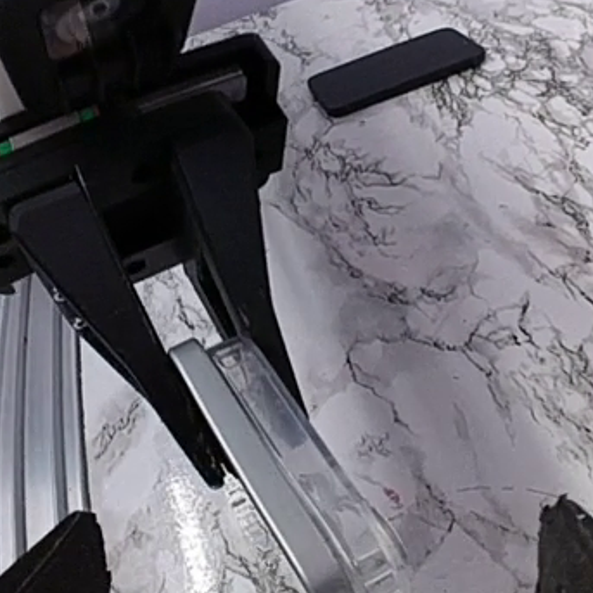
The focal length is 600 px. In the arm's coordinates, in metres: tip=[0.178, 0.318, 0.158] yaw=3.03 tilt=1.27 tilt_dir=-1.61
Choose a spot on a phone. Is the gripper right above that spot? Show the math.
Phone: at (388, 73)
Where the gripper would land: (347, 580)
Gap right in the picture ≈ 0.031 m
Gap up in the picture ≈ 0.416 m
Picture right, in the arm's axes = (cos(yaw), sin(yaw)) = (cos(3.03), sin(3.03)) = (-0.994, 0.111)
Picture up, in the arm's axes = (-sin(yaw), cos(yaw)) = (-0.111, -0.994)
Move = gap right · picture right + gap up · picture up = 0.031 · (-0.994, 0.111) + 0.416 · (-0.111, -0.994) = (-0.077, -0.410) m
Target = tip + move = (0.178, 0.318) + (-0.077, -0.410) = (0.101, -0.092) m
Distance to move = √((-0.077)² + (-0.410)²) = 0.417 m
Lined up (within 0.02 m)? 0.417 ≥ 0.02, so no
